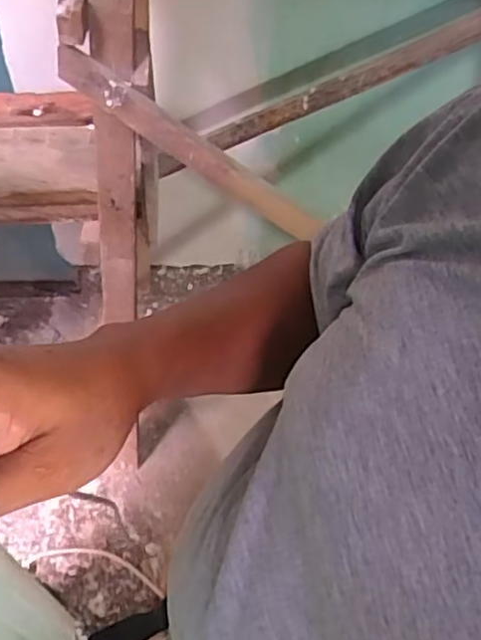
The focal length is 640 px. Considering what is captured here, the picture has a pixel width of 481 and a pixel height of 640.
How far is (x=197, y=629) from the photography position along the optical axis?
38.2 centimetres

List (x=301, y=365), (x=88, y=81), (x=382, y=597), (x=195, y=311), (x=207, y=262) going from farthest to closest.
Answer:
(x=207, y=262), (x=88, y=81), (x=195, y=311), (x=301, y=365), (x=382, y=597)

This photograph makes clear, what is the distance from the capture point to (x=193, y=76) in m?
1.37

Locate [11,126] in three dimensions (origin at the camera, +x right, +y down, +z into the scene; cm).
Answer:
(-40.1, -33.9, 110.2)

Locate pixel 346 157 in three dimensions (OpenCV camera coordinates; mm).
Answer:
(237, -365, 1412)

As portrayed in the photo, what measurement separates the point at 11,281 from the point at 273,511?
1.71 metres

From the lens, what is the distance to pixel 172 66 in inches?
53.63

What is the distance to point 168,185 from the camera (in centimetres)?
161.0

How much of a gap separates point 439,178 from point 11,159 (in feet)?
2.98

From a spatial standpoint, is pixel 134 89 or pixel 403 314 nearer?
pixel 403 314

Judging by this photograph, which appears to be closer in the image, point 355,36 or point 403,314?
point 403,314

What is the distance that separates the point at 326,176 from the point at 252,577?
1.18 meters

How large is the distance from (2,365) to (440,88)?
52.45 inches

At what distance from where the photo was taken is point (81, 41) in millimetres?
756

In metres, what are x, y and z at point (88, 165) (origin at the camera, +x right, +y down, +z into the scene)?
(-0.249, -0.253, 1.032)

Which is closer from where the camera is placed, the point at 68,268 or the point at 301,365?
the point at 301,365

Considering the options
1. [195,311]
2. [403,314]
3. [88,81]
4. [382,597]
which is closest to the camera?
[382,597]

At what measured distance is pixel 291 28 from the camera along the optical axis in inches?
48.35

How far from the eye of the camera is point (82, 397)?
30.0cm

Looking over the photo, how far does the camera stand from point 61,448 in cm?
29.1

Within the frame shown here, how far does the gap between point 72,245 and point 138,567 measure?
2.830 feet

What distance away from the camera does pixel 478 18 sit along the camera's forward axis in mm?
1095

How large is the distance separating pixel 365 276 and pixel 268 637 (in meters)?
0.19
